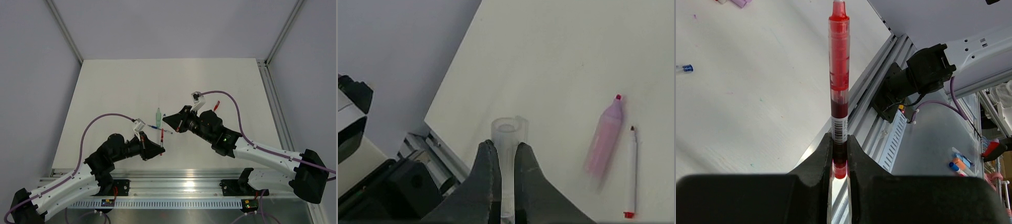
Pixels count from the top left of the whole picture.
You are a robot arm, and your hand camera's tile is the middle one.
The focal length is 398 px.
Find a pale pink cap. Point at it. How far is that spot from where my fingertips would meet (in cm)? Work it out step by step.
Where the fingertips would meet: at (509, 154), depth ≈ 14.9 cm
Pale pink cap: at (604, 139), depth ≈ 40.1 cm
Forward = object depth − fingertip depth = 40.1 − 14.9 = 25.2 cm
Right of the fingertips ≈ 9.3 cm
Down from the fingertips ≈ 1.8 cm
Straight-line distance = √(forward² + right² + down²) = √(25.2² + 9.3² + 1.8²) = 26.9 cm
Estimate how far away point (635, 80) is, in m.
0.41
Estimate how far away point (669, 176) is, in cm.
34.8
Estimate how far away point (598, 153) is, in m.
0.40
